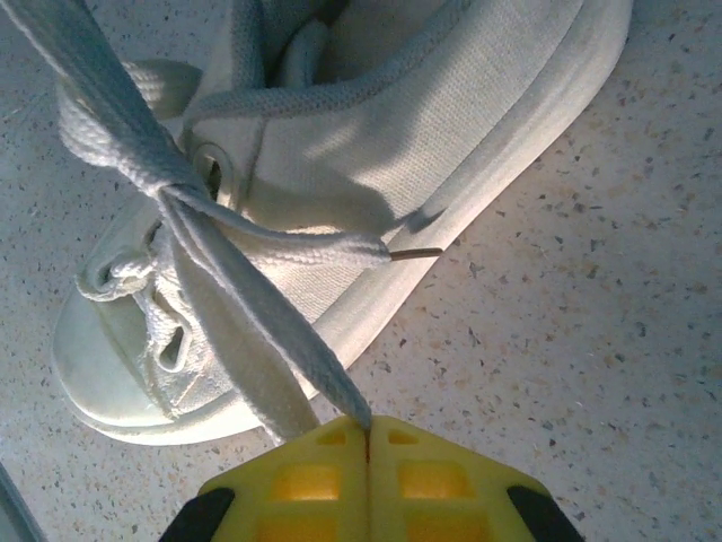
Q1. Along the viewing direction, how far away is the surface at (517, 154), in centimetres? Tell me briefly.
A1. The distance from the camera to the surface at (517, 154) is 12.2 centimetres.

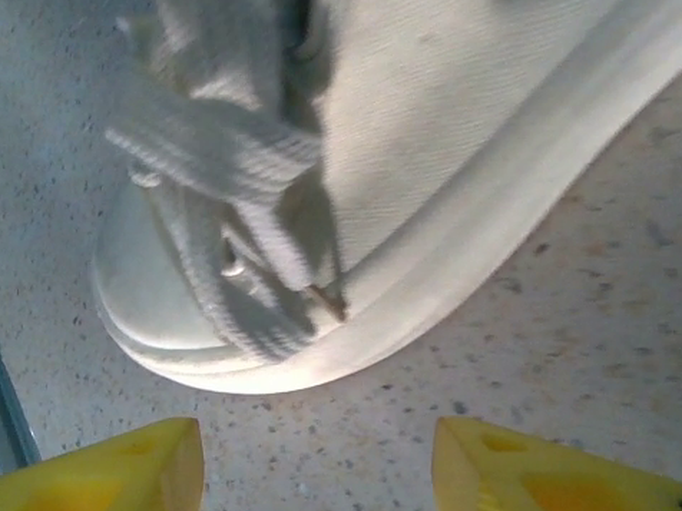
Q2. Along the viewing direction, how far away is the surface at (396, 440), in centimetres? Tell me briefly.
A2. The distance from the camera to the surface at (396, 440) is 16.7 centimetres.

